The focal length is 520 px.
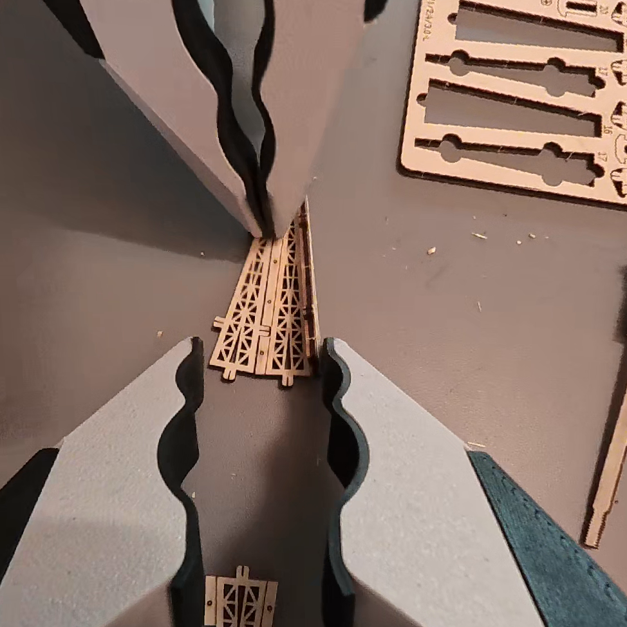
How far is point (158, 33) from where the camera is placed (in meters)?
0.116

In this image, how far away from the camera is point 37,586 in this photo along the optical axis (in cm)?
6.1

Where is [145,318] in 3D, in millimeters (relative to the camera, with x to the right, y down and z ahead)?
(-52, 3, 156)

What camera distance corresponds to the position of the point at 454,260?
6.88 inches

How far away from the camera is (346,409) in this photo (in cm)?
10.3

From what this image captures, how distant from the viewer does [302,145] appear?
5.39 inches

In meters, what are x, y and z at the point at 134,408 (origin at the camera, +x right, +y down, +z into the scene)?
(-0.036, 0.019, 0.098)

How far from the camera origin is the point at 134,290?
0.159 meters

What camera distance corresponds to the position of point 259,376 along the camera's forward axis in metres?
0.151

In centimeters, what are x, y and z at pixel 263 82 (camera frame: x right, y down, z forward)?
(-1.2, -5.0, 12.4)

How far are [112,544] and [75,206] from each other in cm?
13.1

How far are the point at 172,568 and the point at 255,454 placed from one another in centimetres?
7.7

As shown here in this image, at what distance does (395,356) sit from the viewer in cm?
15.9

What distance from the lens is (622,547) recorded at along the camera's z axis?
5.60 inches
